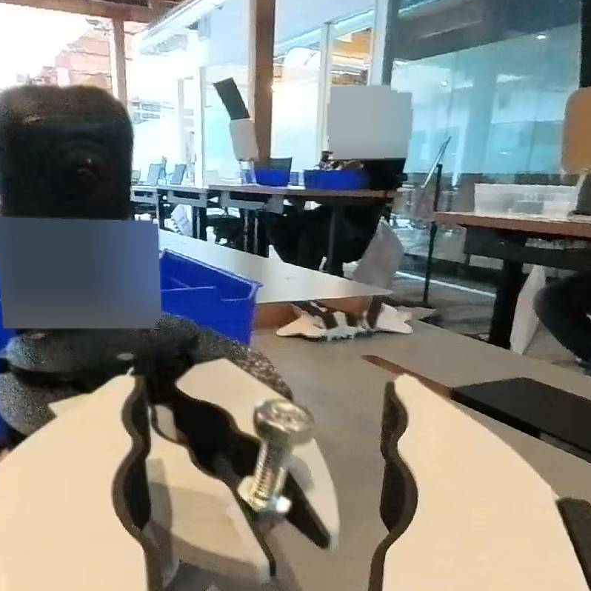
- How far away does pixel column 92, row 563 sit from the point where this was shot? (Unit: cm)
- The camera is 7.1 cm from pixel column 92, row 563.
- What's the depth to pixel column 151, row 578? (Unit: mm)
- Roughly 69 mm.
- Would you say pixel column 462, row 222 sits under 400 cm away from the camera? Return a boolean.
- true
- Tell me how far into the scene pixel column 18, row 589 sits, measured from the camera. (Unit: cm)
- Pixel column 18, row 589 sits about 6.7 cm away.
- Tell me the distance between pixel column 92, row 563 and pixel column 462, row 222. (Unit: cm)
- I get 225.7 cm.
